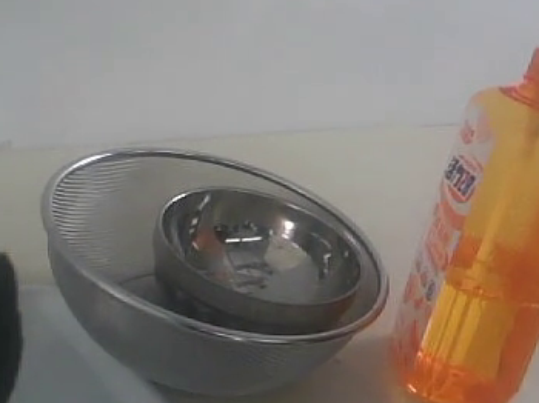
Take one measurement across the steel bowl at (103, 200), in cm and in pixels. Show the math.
True span ≈ 18.1 cm
Edge pixels: (45, 226), (368, 323)
Apparent span = √((368 − 45)² + (323 − 226)²) = 337 px
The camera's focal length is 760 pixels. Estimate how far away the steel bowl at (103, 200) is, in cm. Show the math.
Depth = focal length × true span / apparent span = 760 × 18.1 / 337 = 40.8 cm
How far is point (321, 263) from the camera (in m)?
0.497
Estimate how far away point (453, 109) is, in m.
1.118
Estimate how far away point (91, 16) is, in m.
0.677
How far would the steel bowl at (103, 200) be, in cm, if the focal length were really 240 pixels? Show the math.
Depth = focal length × true span / apparent span = 240 × 18.1 / 337 = 12.9 cm
